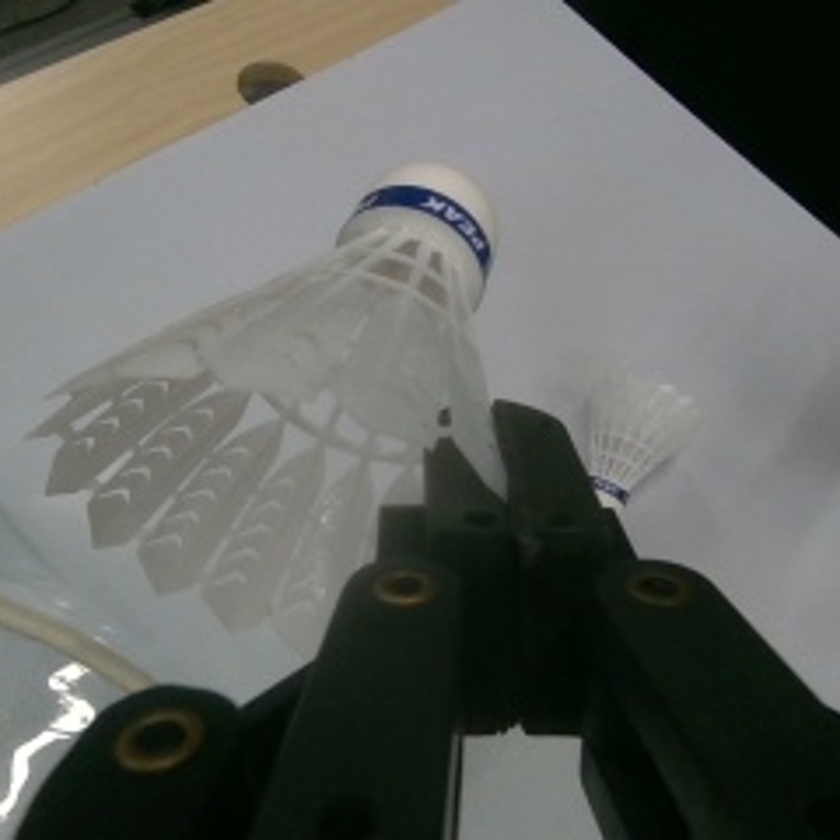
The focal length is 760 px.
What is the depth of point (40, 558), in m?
0.33
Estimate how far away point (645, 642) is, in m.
0.07
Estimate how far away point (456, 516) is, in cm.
8.5
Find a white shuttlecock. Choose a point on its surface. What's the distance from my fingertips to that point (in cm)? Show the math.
Where the fingertips would meet: pixel (483, 463), depth ≈ 11.2 cm
White shuttlecock: pixel (642, 411), depth ≈ 39.4 cm
Ahead = object depth - fingertip depth = 39.4 - 11.2 = 28.2 cm
Right of the fingertips ≈ 11.0 cm
Down from the fingertips ≈ -1.0 cm
Straight-line distance = sqrt(ahead^2 + right^2 + down^2) = sqrt(28.2^2 + 11.0^2 + (-1.0)^2) = 30.3 cm
